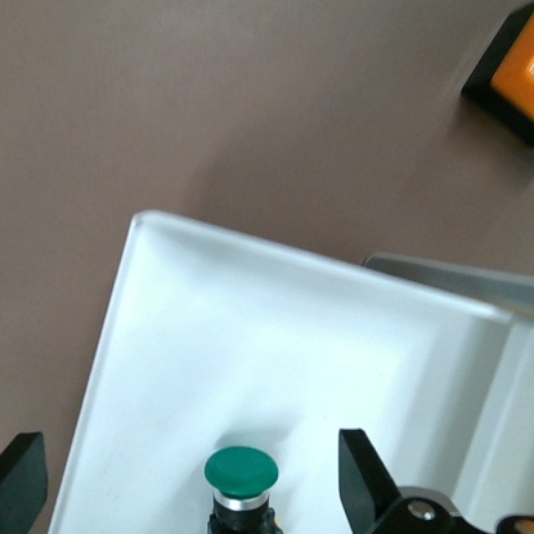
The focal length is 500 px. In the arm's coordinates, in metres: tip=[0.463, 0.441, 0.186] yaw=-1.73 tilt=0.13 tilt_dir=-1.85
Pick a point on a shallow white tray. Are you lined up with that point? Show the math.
Shallow white tray: at (221, 335)
Where the gripper would land: (176, 342)
Gap right in the image ≈ 0.025 m
Gap up in the image ≈ 0.003 m
Image right, in the arm's axes = (cos(yaw), sin(yaw)) = (cos(-1.73), sin(-1.73)) = (-0.159, -0.987)
Image up, in the arm's axes = (-sin(yaw), cos(yaw)) = (0.987, -0.159)
Move = gap right × image right + gap up × image up = 0.025 × (-0.159, -0.987) + 0.003 × (0.987, -0.159) = (-0.001, -0.025) m
Goal = tip + move = (0.463, 0.441) + (-0.001, -0.025) = (0.462, 0.416) m
Length of the move = √((-0.001)² + (-0.025)²) = 0.025 m
Lined up (within 0.02 m)? 0.025 ≥ 0.02, so no
